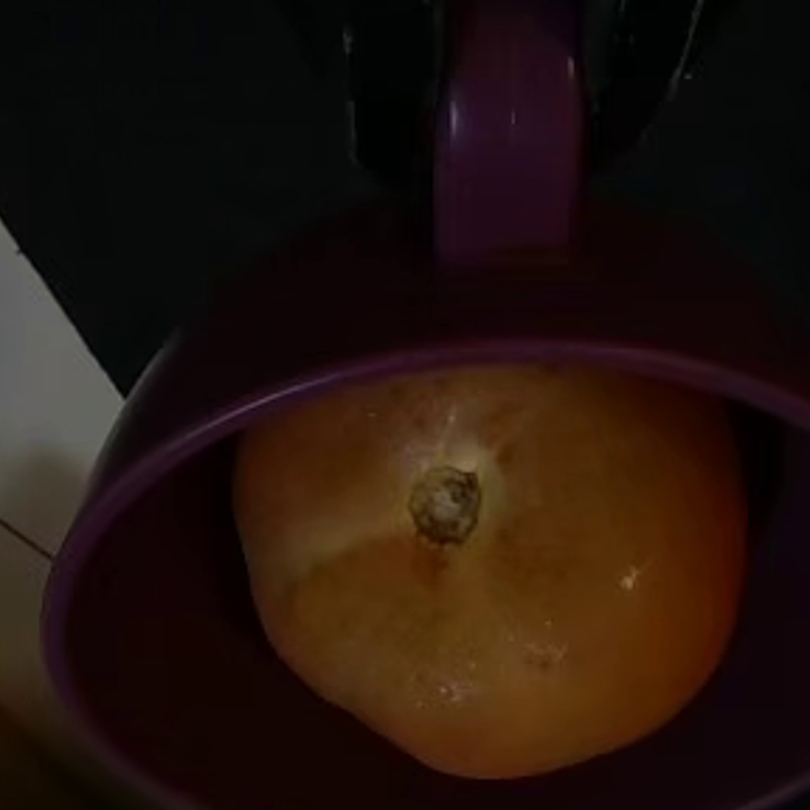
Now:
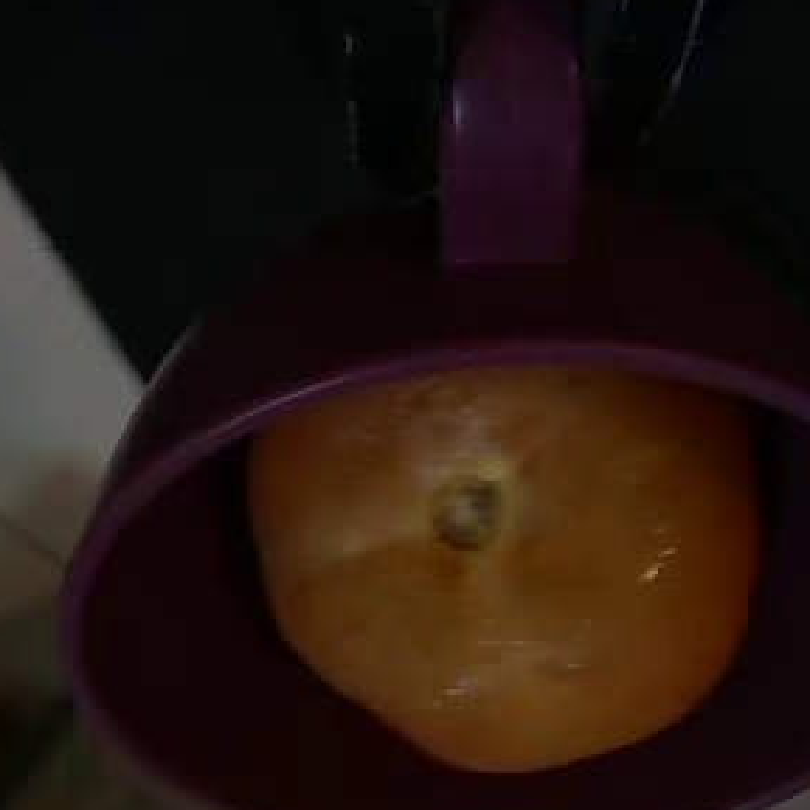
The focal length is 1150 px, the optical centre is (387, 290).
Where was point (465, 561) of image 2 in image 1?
moved
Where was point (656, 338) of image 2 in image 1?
on the gripper
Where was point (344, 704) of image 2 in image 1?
moved
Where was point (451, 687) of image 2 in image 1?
moved
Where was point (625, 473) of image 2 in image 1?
moved
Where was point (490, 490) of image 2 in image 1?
moved
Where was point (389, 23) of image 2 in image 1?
on the gripper
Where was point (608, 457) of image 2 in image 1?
moved
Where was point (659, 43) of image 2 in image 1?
on the gripper
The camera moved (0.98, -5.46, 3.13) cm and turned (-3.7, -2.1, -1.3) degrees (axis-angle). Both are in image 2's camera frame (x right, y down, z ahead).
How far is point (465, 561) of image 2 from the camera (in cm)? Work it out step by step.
Same point in image 1: it moved, so can't triangulate
Estimated depth: about 11.2 cm
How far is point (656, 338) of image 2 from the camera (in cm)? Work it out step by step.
Same point in image 1: it moves with the camera, so can't triangulate
Estimated depth: about 7.4 cm
